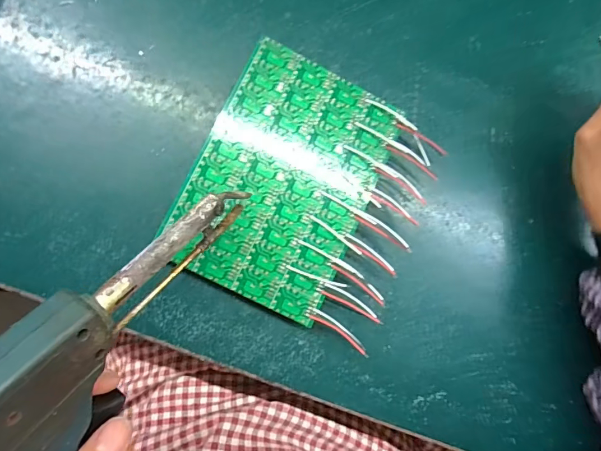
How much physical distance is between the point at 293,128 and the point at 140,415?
28.2 cm

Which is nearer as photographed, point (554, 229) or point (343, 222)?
point (343, 222)

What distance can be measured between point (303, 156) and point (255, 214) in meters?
0.052

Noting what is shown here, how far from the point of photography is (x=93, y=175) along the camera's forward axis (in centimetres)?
26.1

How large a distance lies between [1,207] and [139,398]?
21.1 centimetres

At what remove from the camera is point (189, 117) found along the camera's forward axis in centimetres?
27.6

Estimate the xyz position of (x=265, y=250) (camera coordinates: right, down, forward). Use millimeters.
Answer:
(-24, 17, 267)

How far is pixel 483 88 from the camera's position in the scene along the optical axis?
1.057 ft

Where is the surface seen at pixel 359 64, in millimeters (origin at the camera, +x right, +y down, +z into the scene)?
(44, -123, 304)

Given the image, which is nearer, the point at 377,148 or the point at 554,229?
the point at 377,148

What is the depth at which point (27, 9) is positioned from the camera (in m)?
0.256

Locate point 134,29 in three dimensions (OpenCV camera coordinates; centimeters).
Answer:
(-11.8, -13.9, 27.1)

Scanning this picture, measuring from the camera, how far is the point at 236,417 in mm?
316

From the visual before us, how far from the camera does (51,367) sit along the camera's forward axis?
14.6 centimetres

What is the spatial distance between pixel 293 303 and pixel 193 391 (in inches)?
6.22

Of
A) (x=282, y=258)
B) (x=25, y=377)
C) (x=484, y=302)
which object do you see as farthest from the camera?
(x=484, y=302)

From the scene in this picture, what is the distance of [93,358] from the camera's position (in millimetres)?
162

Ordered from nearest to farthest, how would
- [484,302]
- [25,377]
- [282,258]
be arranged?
[25,377], [282,258], [484,302]

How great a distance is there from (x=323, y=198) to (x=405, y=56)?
135 millimetres

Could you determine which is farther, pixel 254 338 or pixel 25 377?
pixel 254 338

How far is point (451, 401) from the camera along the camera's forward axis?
0.296m

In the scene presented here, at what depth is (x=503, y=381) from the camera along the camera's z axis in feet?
1.001

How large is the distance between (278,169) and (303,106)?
0.159 ft
